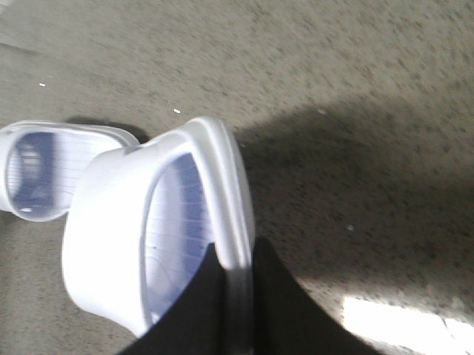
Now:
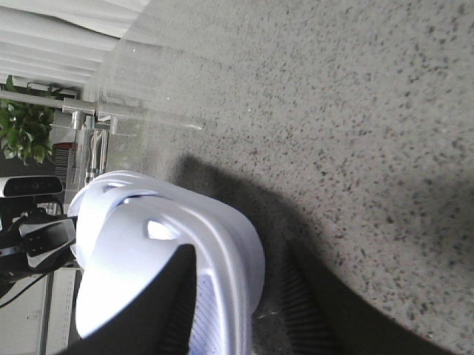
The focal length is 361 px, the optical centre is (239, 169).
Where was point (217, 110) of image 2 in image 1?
[116, 75]
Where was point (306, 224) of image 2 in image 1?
hidden
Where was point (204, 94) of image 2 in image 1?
[101, 65]
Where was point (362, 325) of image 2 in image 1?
on the gripper
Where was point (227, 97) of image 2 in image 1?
[125, 63]
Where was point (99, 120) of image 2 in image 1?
out of view
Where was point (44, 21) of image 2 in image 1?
out of view
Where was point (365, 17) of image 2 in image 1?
out of view
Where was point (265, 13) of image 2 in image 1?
out of view
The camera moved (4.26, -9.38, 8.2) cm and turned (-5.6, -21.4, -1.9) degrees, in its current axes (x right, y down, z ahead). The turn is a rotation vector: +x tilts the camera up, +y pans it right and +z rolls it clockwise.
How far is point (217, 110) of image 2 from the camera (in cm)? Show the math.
In image 1: (116, 75)
Lens distortion: small
Without the rotation = (116, 75) rotated by (5.6, 21.4, 1.9) degrees = (258, 40)
Disparity in y = 40 − 110 = -70 px
Pixels from centre = 40 − 169 = -129 px
Depth = (focal length × move down − pixels from centre × move ahead) ÷ disparity = (361 × (-9.38) − (-129) × 8.2) ÷ (-70) = (-3386.18 − (-1057.8)) ÷ (-70) = -2328.38 ÷ (-70) = 33.3 cm
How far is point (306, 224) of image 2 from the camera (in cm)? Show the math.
In image 1: hidden, so can't triangulate
Estimated depth ≈ 20.9 cm
